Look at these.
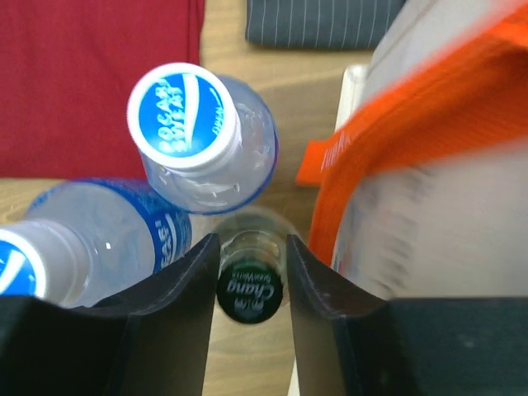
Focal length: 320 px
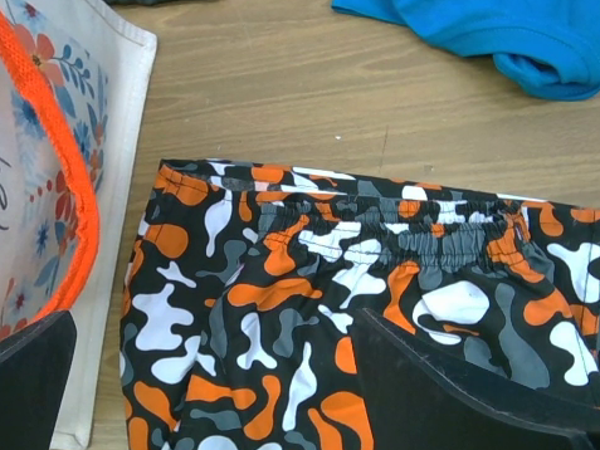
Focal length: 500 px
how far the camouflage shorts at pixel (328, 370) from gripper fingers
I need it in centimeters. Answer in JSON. {"result_cm": 17.7}
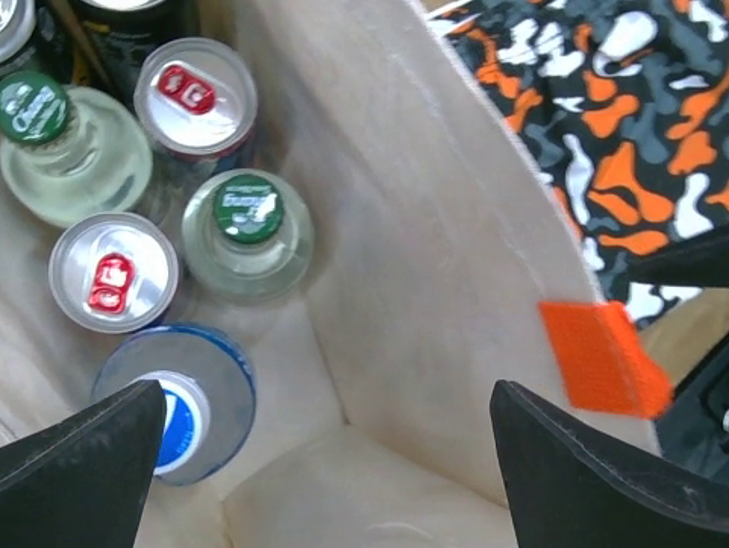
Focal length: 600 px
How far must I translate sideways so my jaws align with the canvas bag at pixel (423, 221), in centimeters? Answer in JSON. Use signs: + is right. {"right_cm": 3.6}
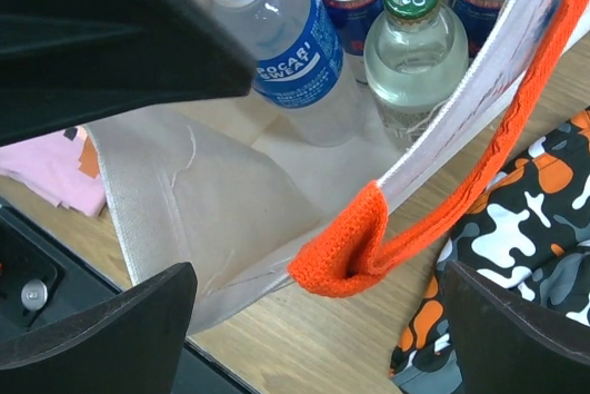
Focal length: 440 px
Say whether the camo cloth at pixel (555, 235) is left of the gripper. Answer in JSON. {"result": false}
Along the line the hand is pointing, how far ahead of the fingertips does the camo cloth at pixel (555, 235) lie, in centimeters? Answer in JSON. {"result_cm": 11.4}
